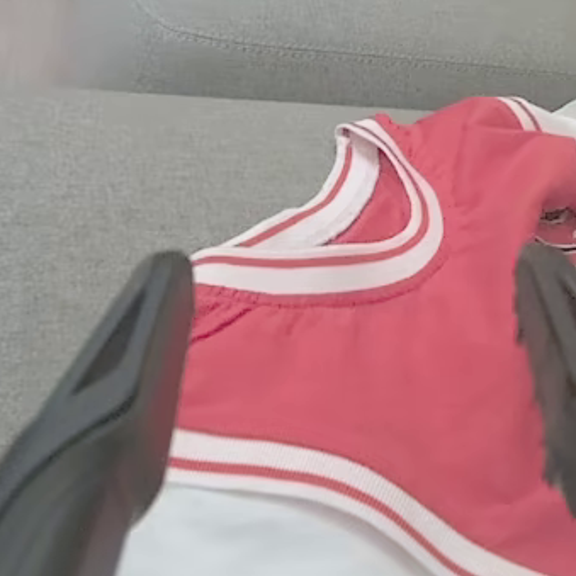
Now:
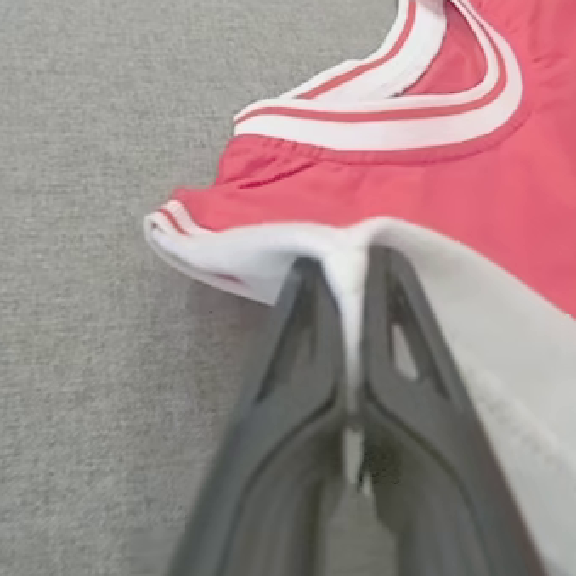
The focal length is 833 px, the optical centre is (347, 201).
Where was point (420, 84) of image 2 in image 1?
[352, 229]
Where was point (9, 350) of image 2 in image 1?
out of view
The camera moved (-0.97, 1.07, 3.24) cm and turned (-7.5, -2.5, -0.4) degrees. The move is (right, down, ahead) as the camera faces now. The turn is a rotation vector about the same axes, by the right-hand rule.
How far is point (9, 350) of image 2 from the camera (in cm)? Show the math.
In image 1: out of view, so can't triangulate
Depth ≈ 19.1 cm
